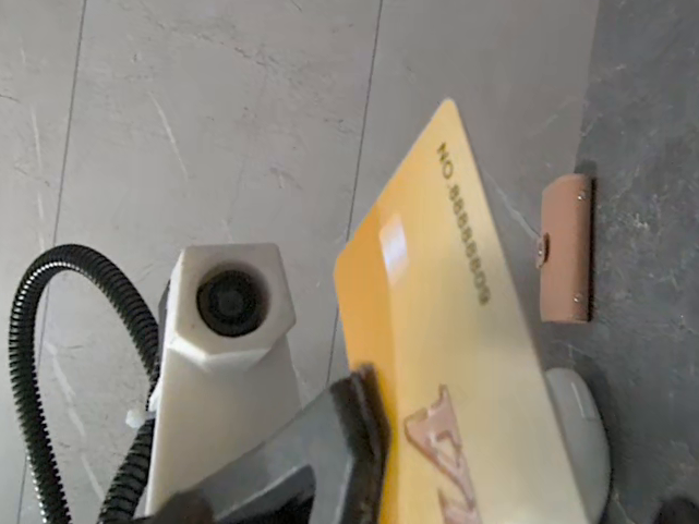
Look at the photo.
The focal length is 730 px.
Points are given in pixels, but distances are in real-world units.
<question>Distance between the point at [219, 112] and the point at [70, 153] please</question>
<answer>0.125 m</answer>
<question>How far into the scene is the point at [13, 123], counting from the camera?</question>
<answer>0.637 m</answer>
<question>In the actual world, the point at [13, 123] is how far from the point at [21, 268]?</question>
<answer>0.113 m</answer>
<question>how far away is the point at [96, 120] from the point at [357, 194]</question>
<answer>0.228 m</answer>
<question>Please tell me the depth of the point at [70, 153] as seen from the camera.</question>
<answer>0.645 m</answer>
